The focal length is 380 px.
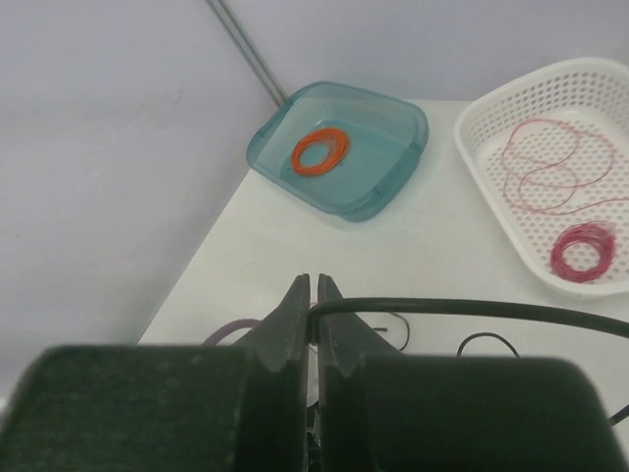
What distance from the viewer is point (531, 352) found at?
47.8 centimetres

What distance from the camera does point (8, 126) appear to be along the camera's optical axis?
0.603 meters

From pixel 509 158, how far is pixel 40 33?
2.562 feet

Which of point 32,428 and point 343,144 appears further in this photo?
point 343,144

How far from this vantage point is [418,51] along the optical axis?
27.28 inches

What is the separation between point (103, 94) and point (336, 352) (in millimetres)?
790

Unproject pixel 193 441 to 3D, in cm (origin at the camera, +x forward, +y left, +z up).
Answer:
(3.0, 1.0, -1.6)

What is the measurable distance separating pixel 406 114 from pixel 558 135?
0.810 feet

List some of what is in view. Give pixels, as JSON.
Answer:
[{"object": "black cable", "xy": [443, 306]}]

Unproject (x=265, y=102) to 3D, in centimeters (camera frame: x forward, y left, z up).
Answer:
(99.2, 12.9, 35.8)

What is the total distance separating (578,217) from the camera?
20.84 inches

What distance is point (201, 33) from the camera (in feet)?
2.665

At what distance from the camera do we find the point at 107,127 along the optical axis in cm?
71.5

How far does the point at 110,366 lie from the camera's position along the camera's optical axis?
0.110ft

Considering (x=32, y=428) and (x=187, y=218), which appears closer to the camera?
(x=32, y=428)

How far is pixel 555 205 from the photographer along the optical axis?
552 mm

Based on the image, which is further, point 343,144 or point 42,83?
point 343,144

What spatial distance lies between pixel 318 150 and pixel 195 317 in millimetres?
437
